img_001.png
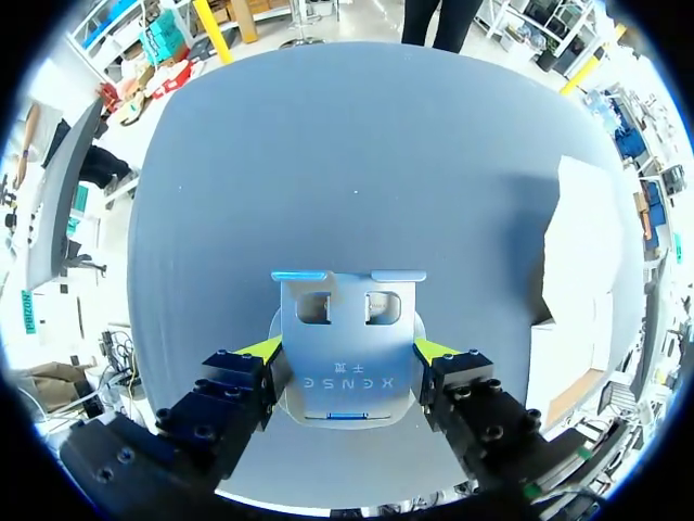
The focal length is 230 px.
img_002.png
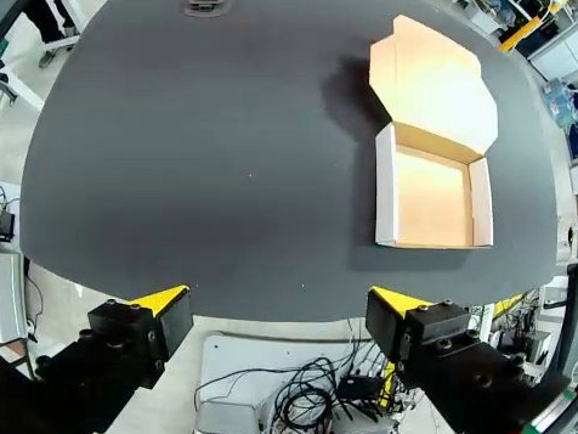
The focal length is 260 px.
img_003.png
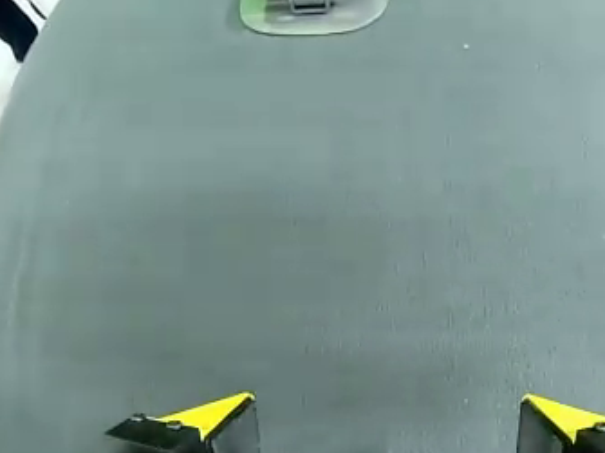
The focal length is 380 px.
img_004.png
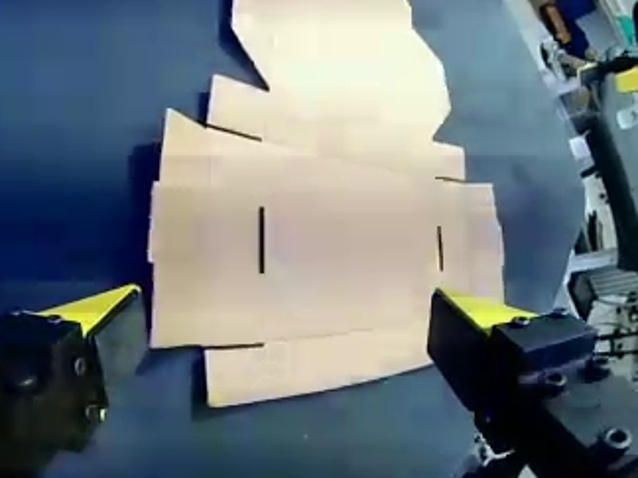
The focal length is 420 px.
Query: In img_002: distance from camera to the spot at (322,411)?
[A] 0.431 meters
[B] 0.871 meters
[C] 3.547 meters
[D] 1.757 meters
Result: B
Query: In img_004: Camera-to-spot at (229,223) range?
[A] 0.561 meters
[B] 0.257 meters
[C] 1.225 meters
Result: B
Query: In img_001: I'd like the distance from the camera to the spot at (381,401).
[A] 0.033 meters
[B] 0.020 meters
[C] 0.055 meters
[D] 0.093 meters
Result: D
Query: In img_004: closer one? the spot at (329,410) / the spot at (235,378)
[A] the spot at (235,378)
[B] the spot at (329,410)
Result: A
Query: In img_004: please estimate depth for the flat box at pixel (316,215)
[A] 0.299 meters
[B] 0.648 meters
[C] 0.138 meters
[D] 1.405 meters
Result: A
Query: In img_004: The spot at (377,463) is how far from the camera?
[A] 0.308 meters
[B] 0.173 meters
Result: A
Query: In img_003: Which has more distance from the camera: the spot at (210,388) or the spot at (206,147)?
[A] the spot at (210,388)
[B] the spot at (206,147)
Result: B
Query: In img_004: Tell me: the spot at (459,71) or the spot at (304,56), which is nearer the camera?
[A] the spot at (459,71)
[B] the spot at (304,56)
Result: B
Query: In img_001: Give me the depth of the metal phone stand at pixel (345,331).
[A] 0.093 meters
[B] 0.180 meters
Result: A
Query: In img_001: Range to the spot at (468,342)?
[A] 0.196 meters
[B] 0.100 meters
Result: A
